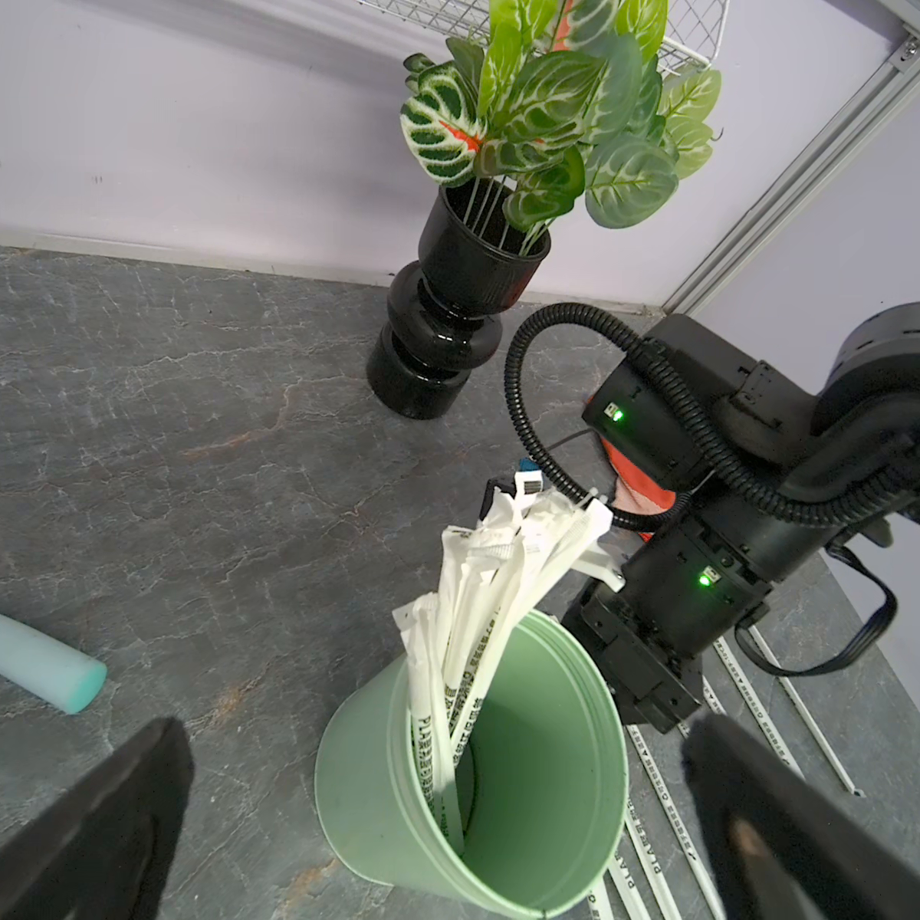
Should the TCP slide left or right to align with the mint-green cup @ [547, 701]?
Right!
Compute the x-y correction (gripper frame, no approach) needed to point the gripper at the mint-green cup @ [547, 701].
Go 5.8 cm right and 12.8 cm down.
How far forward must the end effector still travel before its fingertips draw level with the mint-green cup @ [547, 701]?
11.3 cm from the fingertips.
